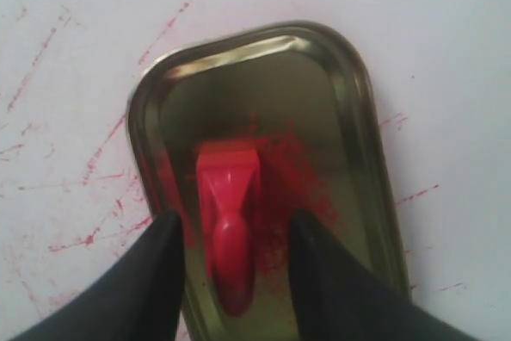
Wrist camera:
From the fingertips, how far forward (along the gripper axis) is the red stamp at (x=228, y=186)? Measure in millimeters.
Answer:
5
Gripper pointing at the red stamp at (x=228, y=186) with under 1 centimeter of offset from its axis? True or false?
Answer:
false
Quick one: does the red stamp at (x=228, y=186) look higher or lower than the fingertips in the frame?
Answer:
higher
